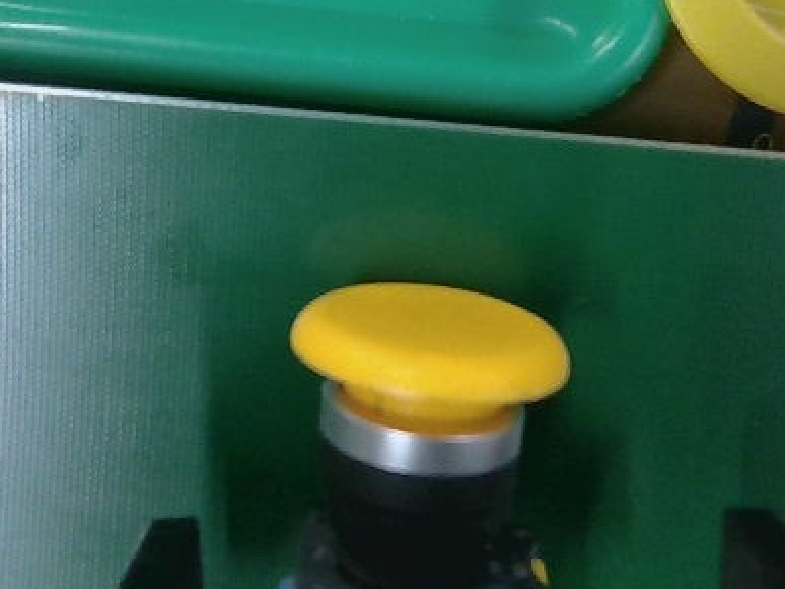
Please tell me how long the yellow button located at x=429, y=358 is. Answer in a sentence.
It's 3.9 cm long.
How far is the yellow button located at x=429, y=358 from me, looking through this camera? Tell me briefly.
12.6 cm from the camera.
